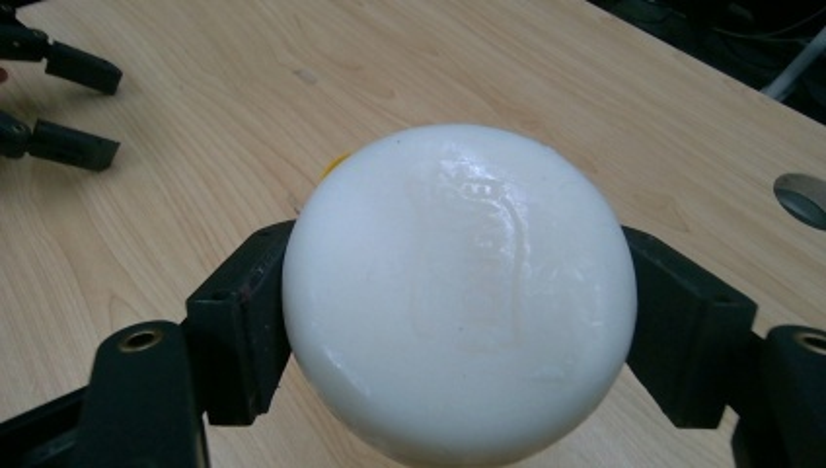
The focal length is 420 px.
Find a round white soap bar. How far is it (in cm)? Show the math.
Pixel: (460, 291)
Opposite edges: (283, 295), (634, 295)
Apparent span = 634 - 283 = 351 px
True span ≈ 6.3 cm
Distance from the camera = focal length * true span / apparent span = 420 * 6.3 / 351 = 7.5 cm
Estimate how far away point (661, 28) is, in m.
1.513
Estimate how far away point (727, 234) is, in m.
0.265
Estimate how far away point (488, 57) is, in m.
0.353
